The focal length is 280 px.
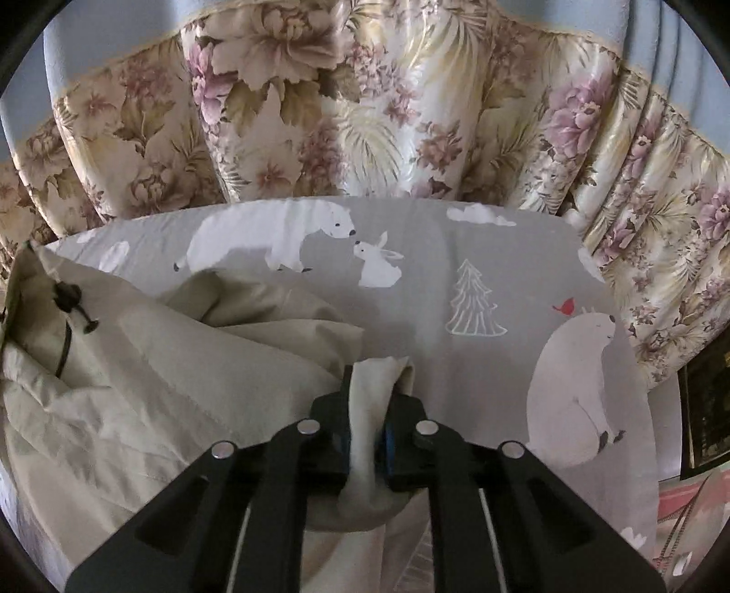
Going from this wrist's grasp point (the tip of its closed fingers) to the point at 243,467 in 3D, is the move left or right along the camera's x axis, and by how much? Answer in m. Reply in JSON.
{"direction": "left", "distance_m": 0.034}

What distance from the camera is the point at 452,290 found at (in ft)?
0.713

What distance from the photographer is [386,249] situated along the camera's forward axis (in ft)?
0.800

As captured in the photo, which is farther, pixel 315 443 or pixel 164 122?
pixel 164 122

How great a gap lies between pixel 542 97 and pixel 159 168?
1.821 ft

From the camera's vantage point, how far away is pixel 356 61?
0.233 metres

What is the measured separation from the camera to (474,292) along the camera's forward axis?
0.216 metres

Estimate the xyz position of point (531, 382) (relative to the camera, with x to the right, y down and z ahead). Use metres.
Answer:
(0.119, 0.059, 0.170)

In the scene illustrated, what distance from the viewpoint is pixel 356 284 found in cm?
22.1

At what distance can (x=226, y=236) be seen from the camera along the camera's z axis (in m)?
0.258

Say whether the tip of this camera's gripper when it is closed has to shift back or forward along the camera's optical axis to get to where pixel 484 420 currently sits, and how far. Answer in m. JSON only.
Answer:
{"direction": "forward", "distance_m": 0.028}

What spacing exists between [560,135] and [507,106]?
0.105 m

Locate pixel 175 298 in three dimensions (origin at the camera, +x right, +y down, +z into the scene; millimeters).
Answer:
(-129, -1, 160)

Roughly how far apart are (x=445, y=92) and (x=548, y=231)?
190 mm

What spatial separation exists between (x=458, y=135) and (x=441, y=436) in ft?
0.931

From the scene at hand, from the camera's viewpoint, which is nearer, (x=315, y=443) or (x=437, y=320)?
(x=315, y=443)

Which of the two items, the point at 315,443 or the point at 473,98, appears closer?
the point at 315,443

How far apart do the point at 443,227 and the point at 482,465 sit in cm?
23.5

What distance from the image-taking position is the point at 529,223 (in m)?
0.275

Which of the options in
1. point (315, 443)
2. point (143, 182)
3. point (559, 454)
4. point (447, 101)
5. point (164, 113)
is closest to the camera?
point (315, 443)

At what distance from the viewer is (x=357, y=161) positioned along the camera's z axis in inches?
13.59

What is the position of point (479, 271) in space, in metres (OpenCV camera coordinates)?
(0.099, -0.025, 0.230)

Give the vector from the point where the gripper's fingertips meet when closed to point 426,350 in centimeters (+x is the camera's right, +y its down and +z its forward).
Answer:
(4.1, -0.2, 5.8)

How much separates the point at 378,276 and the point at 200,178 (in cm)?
39.3

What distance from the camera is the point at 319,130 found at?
1.074ft

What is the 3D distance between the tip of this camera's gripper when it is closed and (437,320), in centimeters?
9.1

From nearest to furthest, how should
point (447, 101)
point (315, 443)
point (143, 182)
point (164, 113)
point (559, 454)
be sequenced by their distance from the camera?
point (315, 443) → point (559, 454) → point (447, 101) → point (164, 113) → point (143, 182)
